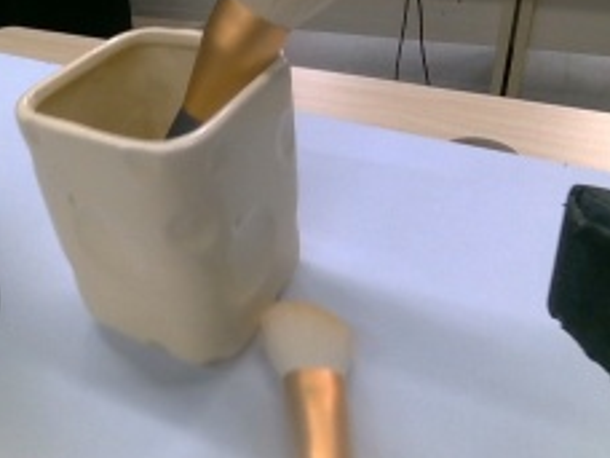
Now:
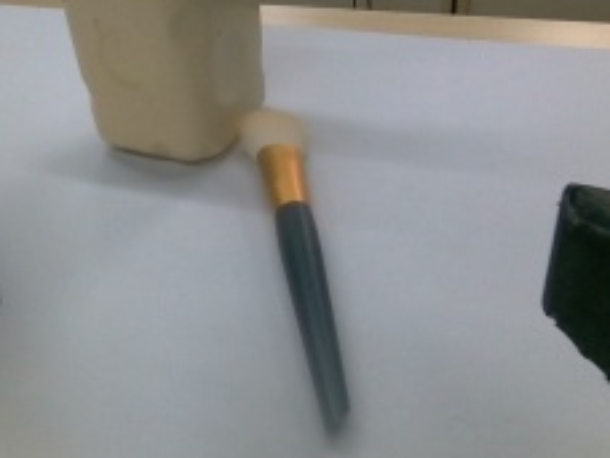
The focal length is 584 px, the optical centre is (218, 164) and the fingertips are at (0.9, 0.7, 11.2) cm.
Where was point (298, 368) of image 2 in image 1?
out of view
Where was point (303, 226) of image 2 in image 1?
out of view
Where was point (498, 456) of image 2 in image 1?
out of view
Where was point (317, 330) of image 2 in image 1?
out of view
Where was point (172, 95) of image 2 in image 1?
[171, 299]
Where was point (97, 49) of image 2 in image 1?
[75, 227]
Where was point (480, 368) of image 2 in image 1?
out of view
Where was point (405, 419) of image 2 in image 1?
out of view
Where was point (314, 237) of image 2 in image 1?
out of view
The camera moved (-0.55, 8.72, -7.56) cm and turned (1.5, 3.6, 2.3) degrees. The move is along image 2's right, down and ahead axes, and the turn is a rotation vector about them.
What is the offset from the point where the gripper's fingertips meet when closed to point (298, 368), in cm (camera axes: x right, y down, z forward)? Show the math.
Same point in image 1: out of view, so can't triangulate
Depth by eye ≈ 19.5 cm
Right of the camera = (x - centre x) · depth / focal length = (298 - 218) · 19.5 / 584 = 2.7 cm
Down from the camera = (y - centre y) · depth / focal length = (368 - 164) · 19.5 / 584 = 6.8 cm
From the fingertips = (right, down, depth) - fingertips = (2.7, 6.8, 19.5) - (0.9, 0.7, 11.2) = (1.8, 6.1, 8.3) cm
Between the fingers? no
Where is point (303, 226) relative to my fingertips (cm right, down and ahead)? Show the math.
Same point in image 1: out of view, so can't triangulate
Depth by eye ≈ 23.4 cm
Right of the camera = (x - centre x) · depth / focal length = (303 - 218) · 23.4 / 584 = 3.4 cm
Down from the camera = (y - centre y) · depth / focal length = (226 - 164) · 23.4 / 584 = 2.5 cm
From the fingertips = (right, down, depth) - fingertips = (3.4, 2.5, 23.4) - (0.9, 0.7, 11.2) = (2.5, 1.8, 12.2) cm
Between the fingers? no
